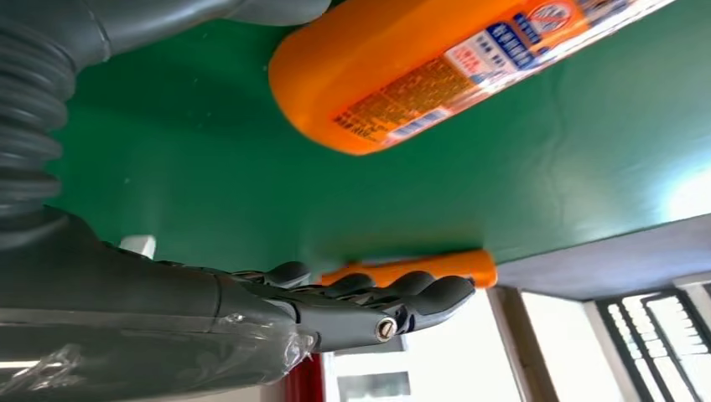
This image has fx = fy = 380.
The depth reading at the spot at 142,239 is 37.2 cm.
